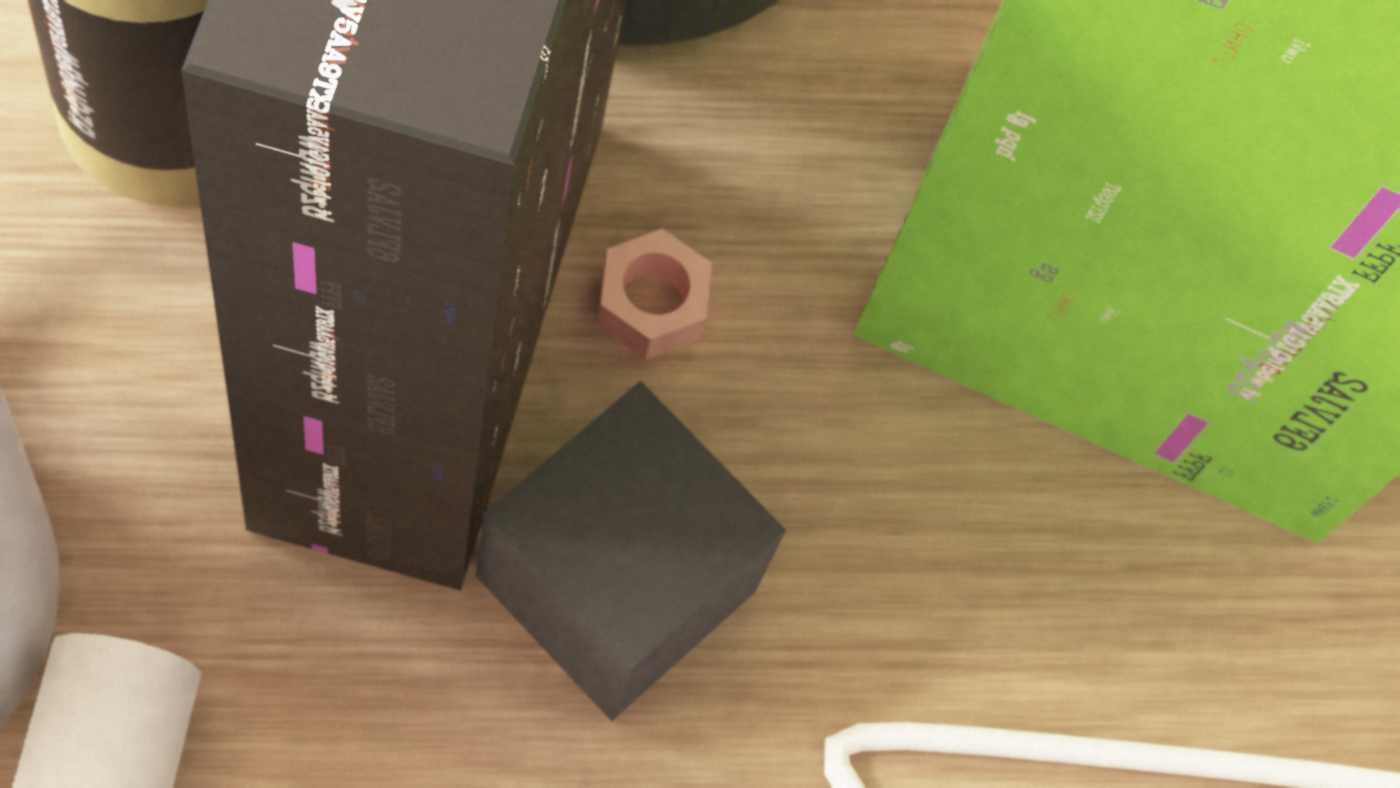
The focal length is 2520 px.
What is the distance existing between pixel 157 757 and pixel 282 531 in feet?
0.160

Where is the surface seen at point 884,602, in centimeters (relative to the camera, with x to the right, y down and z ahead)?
(3.3, 3.7, 45.1)

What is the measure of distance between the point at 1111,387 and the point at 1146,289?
0.038 metres

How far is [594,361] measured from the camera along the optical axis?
1.514ft

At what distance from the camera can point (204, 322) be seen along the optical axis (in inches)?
17.90

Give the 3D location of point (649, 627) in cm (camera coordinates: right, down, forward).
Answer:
(-0.8, 3.8, 40.8)

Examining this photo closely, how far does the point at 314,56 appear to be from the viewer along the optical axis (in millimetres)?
287

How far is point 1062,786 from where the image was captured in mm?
443

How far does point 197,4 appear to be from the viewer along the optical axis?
1.308ft

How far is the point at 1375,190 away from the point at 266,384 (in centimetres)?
16.3

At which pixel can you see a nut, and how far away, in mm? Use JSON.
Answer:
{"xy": [663, 264], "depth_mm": 464}

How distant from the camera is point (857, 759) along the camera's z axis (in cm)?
44.0

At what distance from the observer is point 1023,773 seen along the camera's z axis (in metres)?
0.443

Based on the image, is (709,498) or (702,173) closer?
(709,498)

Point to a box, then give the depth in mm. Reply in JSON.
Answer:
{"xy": [387, 249], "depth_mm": 316}

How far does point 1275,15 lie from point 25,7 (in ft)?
0.812

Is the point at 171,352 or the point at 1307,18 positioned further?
the point at 171,352

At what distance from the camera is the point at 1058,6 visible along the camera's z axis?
351 mm
